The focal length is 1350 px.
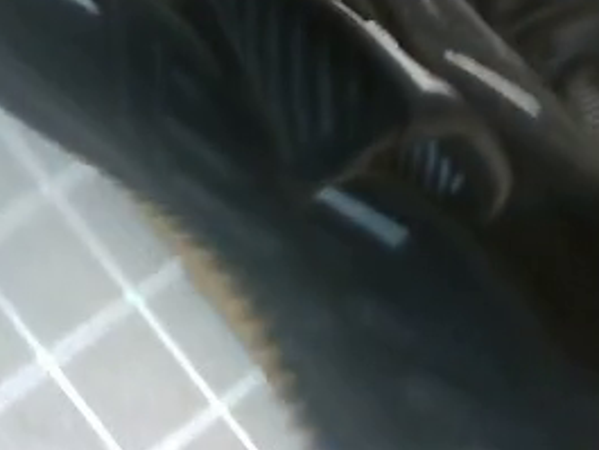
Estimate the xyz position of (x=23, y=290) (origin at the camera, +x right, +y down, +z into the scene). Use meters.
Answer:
(-0.096, 0.023, 0.468)

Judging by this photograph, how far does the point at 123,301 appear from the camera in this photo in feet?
1.571

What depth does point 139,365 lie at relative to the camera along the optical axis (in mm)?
473

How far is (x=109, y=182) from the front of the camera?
489mm

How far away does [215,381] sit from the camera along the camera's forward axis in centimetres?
48.0

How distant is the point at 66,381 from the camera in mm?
463

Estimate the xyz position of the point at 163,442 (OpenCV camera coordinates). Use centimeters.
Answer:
(-4.7, 7.6, 46.7)

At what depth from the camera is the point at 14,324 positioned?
1.521 ft

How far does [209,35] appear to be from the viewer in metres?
0.229

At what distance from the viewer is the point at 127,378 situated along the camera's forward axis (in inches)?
18.52

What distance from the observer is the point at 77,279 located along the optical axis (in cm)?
47.6
